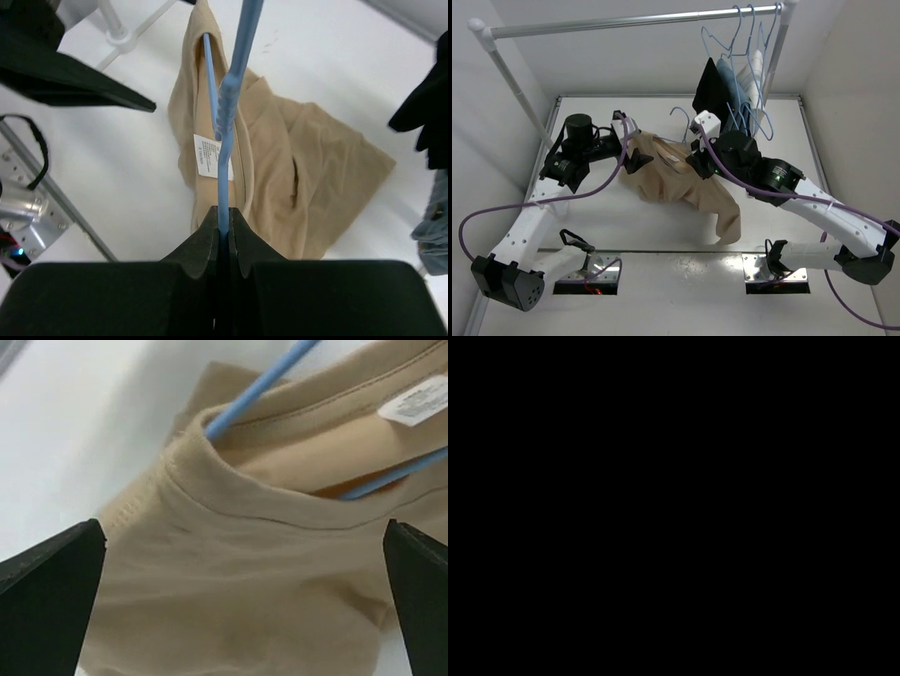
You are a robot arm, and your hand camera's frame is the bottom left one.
Looking at the image, how far left or right of the fingertips is the t-shirt @ x=236, y=599? left: 0.6 centimetres
Looking at the image, how far left or right of the fingertips is the label @ x=433, y=400? right: 6.7 centimetres
Estimate the camera's range to the t-shirt @ x=236, y=599. 22.9 centimetres
